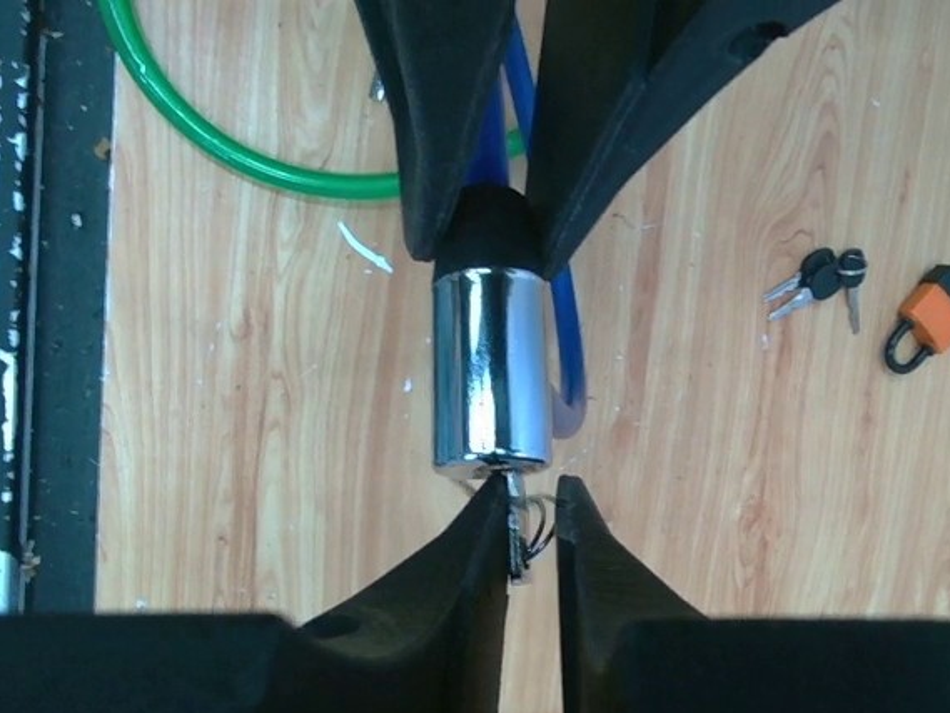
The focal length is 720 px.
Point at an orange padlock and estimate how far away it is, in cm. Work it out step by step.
Location: (939, 313)
Edges: (907, 299), (949, 347)
Size in the image = sqrt((949 - 907)**2 + (347 - 299)**2) = 64 px
Real size ~ 4.3 cm
Distance from the camera = focal length * real size / size in the image = 720 * 4.3 / 64 = 48.4 cm
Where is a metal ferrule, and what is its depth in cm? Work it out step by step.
Location: (491, 351)
Edges: (491, 268), (491, 471)
Size in the image = 471 - 268 = 203 px
Real size ~ 4.1 cm
Distance from the camera = focal length * real size / size in the image = 720 * 4.1 / 203 = 14.5 cm
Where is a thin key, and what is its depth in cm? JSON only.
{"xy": [850, 271], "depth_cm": 44.1}
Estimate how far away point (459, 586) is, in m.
0.09
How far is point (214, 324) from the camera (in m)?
0.34
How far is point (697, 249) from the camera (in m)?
0.42
